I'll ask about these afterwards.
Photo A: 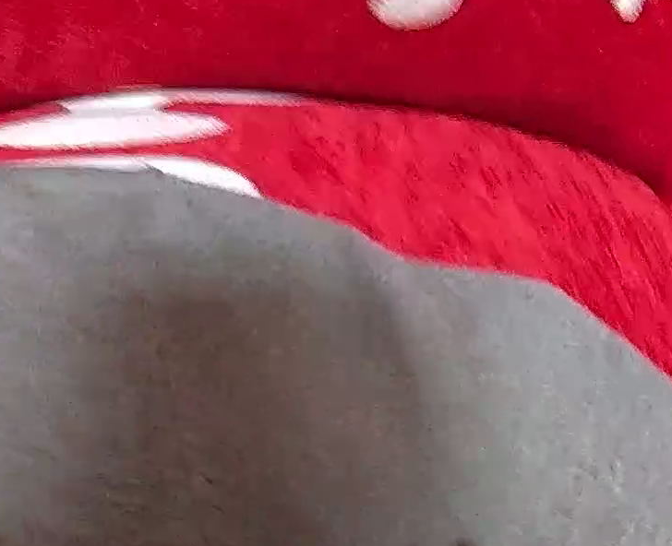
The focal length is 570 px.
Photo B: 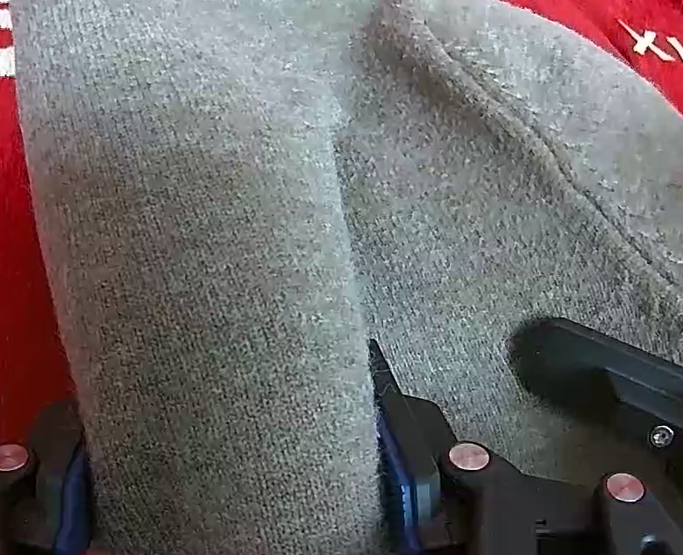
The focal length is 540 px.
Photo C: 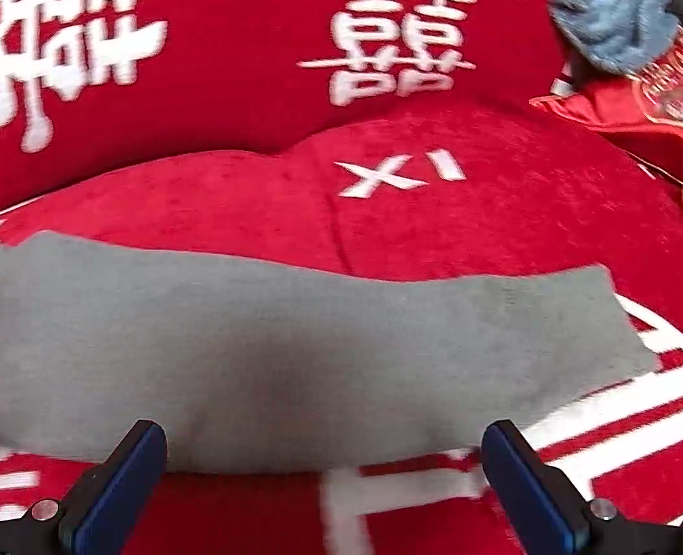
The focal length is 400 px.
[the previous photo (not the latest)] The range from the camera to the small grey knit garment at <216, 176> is 0.10m.
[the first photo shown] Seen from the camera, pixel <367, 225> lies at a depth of 0.20m.
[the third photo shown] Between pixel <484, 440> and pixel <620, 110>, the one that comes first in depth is pixel <484, 440>.
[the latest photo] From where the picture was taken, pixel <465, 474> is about 0.15m away.
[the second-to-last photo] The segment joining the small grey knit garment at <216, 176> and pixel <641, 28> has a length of 0.64m.
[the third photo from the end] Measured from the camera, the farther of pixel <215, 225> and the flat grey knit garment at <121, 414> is pixel <215, 225>.
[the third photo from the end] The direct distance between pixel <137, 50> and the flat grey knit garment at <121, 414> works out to 0.16m.
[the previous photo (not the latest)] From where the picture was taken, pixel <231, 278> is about 0.09m away.
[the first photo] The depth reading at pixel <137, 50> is 0.21m.
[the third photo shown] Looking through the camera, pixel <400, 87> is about 0.39m away.
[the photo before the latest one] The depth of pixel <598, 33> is 0.45m.
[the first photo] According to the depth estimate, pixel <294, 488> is 0.12m from the camera.
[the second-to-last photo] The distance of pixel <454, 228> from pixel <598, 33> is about 0.44m.
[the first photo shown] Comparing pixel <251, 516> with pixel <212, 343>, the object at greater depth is pixel <212, 343>.
